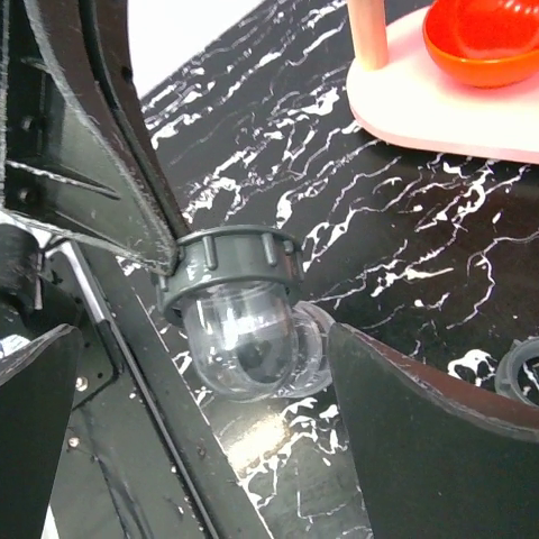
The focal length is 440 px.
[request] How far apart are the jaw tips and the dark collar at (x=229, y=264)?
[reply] Roughly 32 mm
